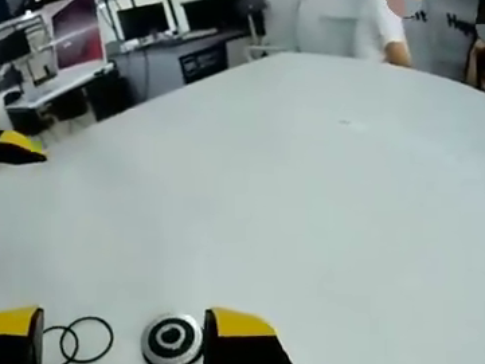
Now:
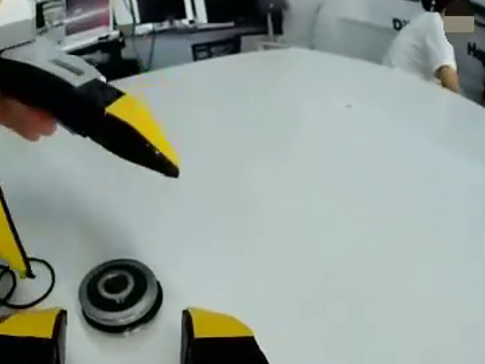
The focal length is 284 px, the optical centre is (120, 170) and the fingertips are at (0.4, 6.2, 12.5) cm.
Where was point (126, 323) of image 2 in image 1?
out of view
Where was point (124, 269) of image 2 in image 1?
[175, 322]
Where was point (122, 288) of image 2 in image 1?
[176, 338]
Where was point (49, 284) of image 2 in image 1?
[108, 338]
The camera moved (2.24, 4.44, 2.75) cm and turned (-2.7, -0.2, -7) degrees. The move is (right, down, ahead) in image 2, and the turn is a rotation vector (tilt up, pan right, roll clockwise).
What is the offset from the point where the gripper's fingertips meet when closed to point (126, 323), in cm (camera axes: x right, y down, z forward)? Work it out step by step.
In image 1: out of view, so can't triangulate
Depth by eye ≈ 12.2 cm
Right of the camera ≈ 0.3 cm
Down from the camera ≈ 7.3 cm
From the fingertips = (right, down, depth) − fingertips = (0.3, 7.3, 12.2) − (0.4, 6.2, 12.5) = (-0.1, 1.1, -0.3) cm
If I closed now, would that point be between the fingertips? maybe
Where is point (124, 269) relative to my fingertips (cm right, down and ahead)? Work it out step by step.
In image 1: (175, 322)
Lens distortion: too large to triangulate
Depth by eye ≈ 14.5 cm
Right of the camera ≈ 0.2 cm
Down from the camera ≈ 5.3 cm
From the fingertips = (right, down, depth) − fingertips = (0.2, 5.3, 14.5) − (0.4, 6.2, 12.5) = (-0.2, -0.9, 2.0) cm
If I closed now, would that point be between the fingertips? no
